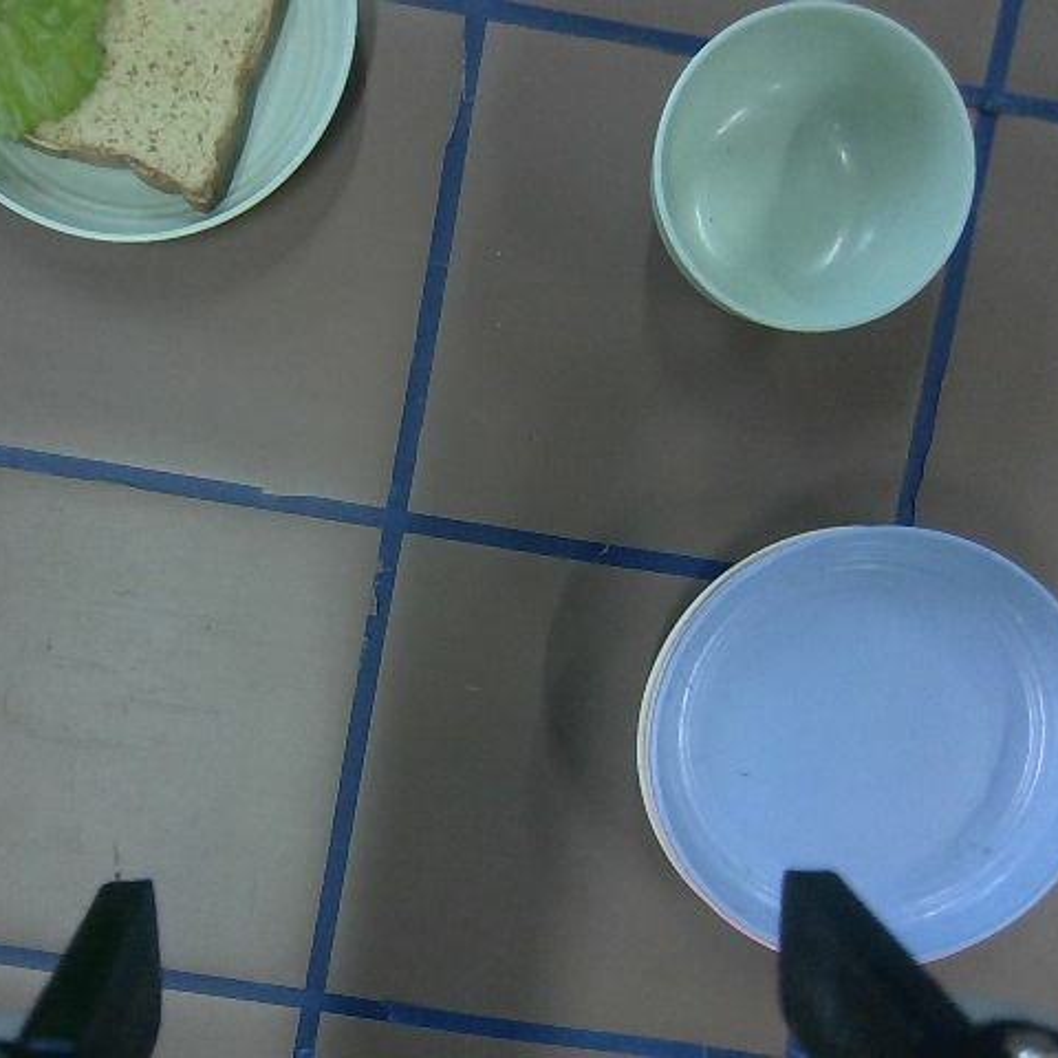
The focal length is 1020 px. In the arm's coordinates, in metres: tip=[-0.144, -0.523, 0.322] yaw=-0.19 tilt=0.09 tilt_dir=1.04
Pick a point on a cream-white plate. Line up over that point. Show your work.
Cream-white plate: at (80, 199)
Spot straight below the gripper: (393, 635)
Error right in the picture ≈ -0.139 m
Error up in the picture ≈ 0.205 m
Picture right, in the arm's axes = (cos(yaw), sin(yaw)) = (cos(-0.19), sin(-0.19)) = (0.982, -0.189)
Picture up, in the arm's axes = (-sin(yaw), cos(yaw)) = (0.189, 0.982)
Move = error right · picture right + error up · picture up = -0.139 · (0.982, -0.189) + 0.205 · (0.189, 0.982) = (-0.098, 0.228) m
New position = tip + move = (-0.144, -0.523) + (-0.098, 0.228) = (-0.242, -0.295) m
Length of the move = √((-0.098)² + 0.228²) = 0.248 m
Lined up before moving (within 0.02 m)? 0.248 ≥ 0.02, so no
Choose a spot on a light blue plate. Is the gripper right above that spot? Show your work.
Light blue plate: at (865, 704)
Spot straight below the gripper: (393, 635)
Error right in the picture ≈ 0.226 m
Error up in the picture ≈ -0.037 m
Picture right, in the arm's axes = (cos(yaw), sin(yaw)) = (cos(-0.19), sin(-0.19)) = (0.982, -0.189)
Picture up, in the arm's axes = (-sin(yaw), cos(yaw)) = (0.189, 0.982)
Move = error right · picture right + error up · picture up = 0.226 · (0.982, -0.189) + (-0.037) · (0.189, 0.982) = (0.215, -0.079) m
New position = tip + move = (-0.144, -0.523) + (0.215, -0.079) = (0.071, -0.602) m
Length of the move = √(0.215² + (-0.079)²) = 0.229 m
Lined up (within 0.02 m)? 0.229 ≥ 0.02, so no
